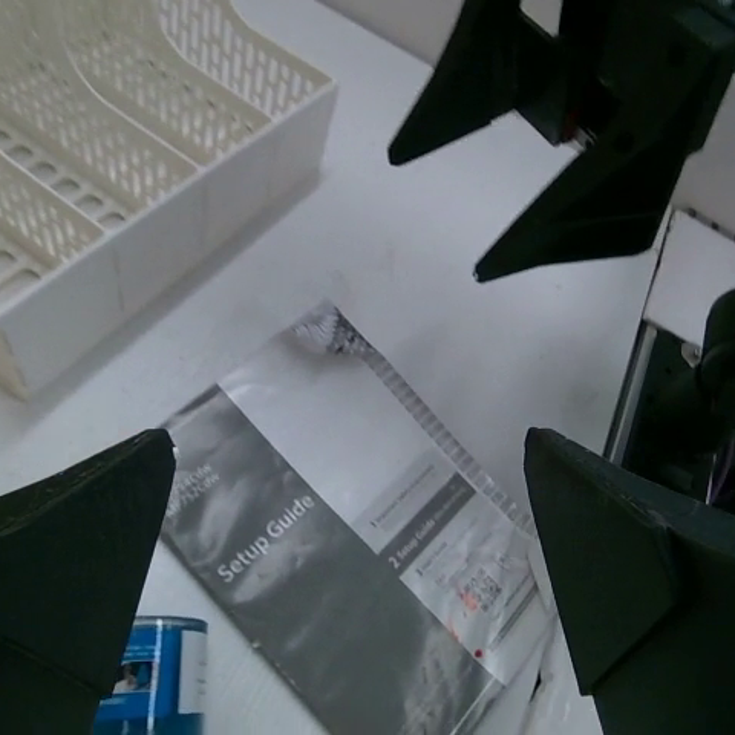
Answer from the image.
hand lateral shift for the blue canister at pixel (156, 697) - 86mm left.
